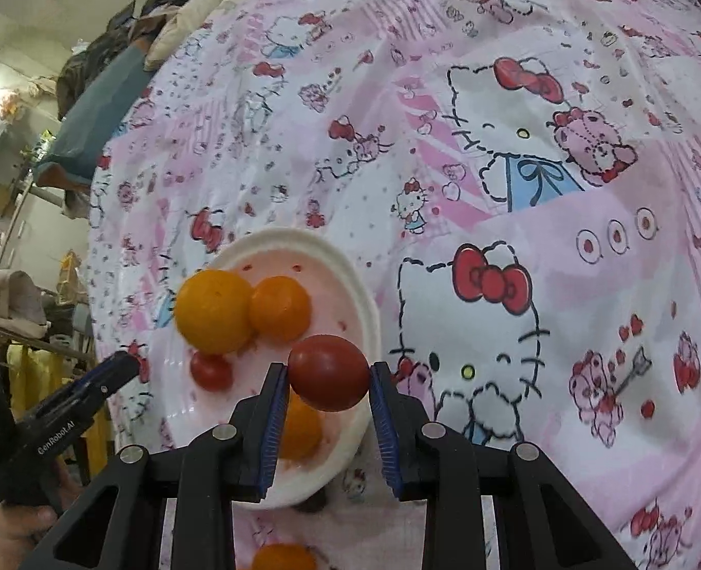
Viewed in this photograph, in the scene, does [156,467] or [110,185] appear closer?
[156,467]

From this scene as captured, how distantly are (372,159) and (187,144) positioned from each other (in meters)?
0.29

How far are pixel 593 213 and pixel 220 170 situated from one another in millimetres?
345

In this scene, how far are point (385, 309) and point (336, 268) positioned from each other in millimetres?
42

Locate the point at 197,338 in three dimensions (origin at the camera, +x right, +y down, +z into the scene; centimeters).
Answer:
(-10.8, 3.8, 20.4)

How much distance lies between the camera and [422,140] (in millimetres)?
200

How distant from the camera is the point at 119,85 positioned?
0.42 metres

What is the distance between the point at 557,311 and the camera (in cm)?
13.3

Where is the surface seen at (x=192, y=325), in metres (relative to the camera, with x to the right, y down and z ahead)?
(-0.110, 0.028, 0.201)

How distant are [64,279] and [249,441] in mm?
2224

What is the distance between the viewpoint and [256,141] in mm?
278

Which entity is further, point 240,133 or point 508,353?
point 240,133

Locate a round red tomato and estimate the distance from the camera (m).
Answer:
(329, 380), 0.113 m

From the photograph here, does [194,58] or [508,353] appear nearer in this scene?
[508,353]

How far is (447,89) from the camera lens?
0.666 ft

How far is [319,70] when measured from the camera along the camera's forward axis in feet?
0.97

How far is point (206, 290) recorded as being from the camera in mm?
204

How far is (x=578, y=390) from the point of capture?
0.13m
